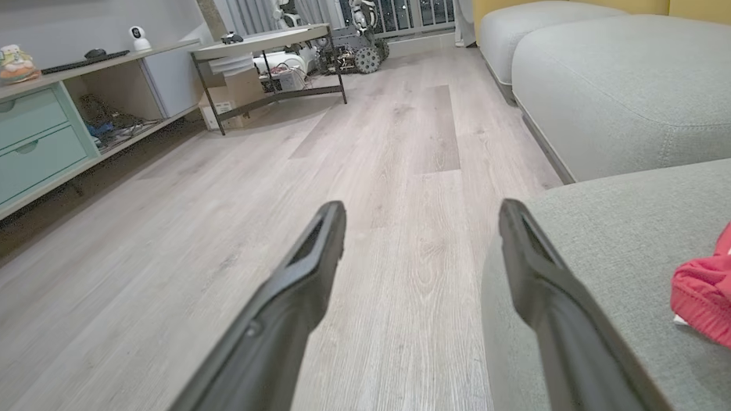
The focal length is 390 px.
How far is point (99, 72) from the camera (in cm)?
189.0
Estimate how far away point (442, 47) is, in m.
3.53
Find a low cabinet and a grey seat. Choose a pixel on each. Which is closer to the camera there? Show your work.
Low cabinet: at (13, 134), depth ≈ 128.5 cm
Grey seat: at (623, 235), depth ≈ 34.1 cm
Depths: 34.1 < 128.5
Closer: grey seat
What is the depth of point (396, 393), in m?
0.62
